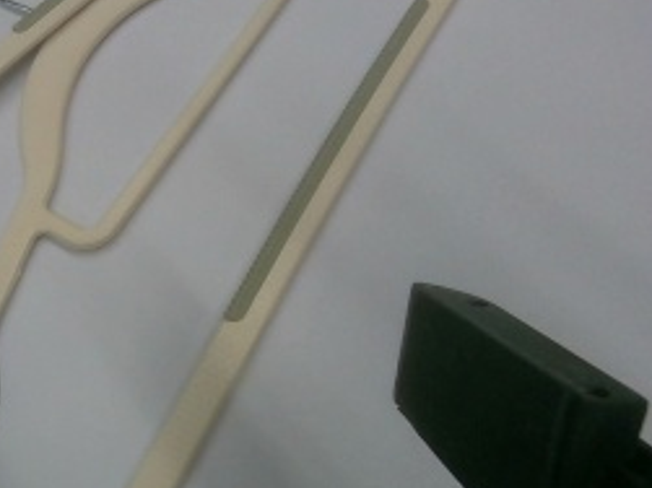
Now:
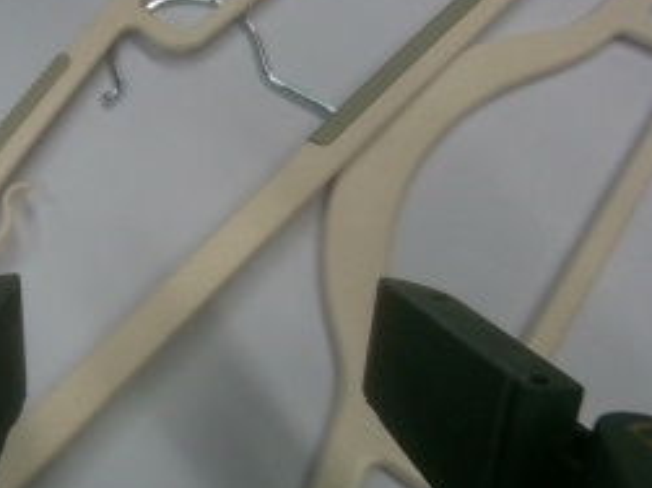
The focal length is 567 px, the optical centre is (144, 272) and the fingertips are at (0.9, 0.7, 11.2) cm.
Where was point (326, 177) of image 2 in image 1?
[20, 53]
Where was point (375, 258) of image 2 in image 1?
[56, 105]
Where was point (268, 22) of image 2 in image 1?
out of view
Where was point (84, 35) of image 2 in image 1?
out of view
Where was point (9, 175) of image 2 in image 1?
out of view
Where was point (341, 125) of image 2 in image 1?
[36, 18]
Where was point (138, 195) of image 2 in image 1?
out of view
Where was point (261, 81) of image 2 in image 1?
out of view
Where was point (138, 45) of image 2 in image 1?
out of view
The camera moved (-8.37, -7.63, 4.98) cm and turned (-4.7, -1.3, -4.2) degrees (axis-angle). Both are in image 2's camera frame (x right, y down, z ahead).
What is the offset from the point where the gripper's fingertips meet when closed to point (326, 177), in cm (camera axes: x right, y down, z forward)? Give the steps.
Match in image 1: (20, 53)
Lens distortion: small
With the camera's turn undone = (20, 53) rotated by (4.7, 1.3, 4.2) degrees = (48, -10)
Parallax in x = 48 - 326 = -278 px
Pixels from centre = 48 - 144 = -96 px
Depth = (focal length * move right - pixels from centre * move ahead) / parallax = (567 * (-8.37) - (-96) * 4.98) / (-278) = (-4745.79 - (-478.08)) / (-278) = -4267.71 / (-278) = 15.4 cm
Right of the camera = (x - centre x) * depth / focal length = (326 - 144) * 15.4 / 567 = 4.9 cm
Down from the camera = (y - centre y) * depth / focal length = (177 - 272) * 15.4 / 567 = -2.6 cm
From the fingertips = (right, down, depth) - fingertips = (4.9, -2.6, 15.4) - (0.9, 0.7, 11.2) = (4.0, -3.3, 4.2) cm
Would closing now pinch that exact spot? no
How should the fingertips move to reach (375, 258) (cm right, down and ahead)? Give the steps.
Match in image 1: (56, 105)
Lens distortion: small
With the camera's turn undone = (56, 105) rotated by (4.7, 1.3, 4.2) degrees = (81, 48)
Parallax in x = 81 - 375 = -294 px
Pixels from centre = 81 - 144 = -63 px
Depth = (focal length * move right - pixels from centre * move ahead) / parallax = (567 * (-8.37) - (-63) * 4.98) / (-294) = (-4745.79 - (-313.74)) / (-294) = -4432.05 / (-294) = 15.1 cm
Right of the camera = (x - centre x) * depth / focal length = (375 - 144) * 15.1 / 567 = 6.2 cm
Down from the camera = (y - centre y) * depth / focal length = (258 - 272) * 15.1 / 567 = -0.4 cm
From the fingertips = (right, down, depth) - fingertips = (6.2, -0.4, 15.1) - (0.9, 0.7, 11.2) = (5.3, -1.1, 3.9) cm
Would closing now pinch that exact spot? no
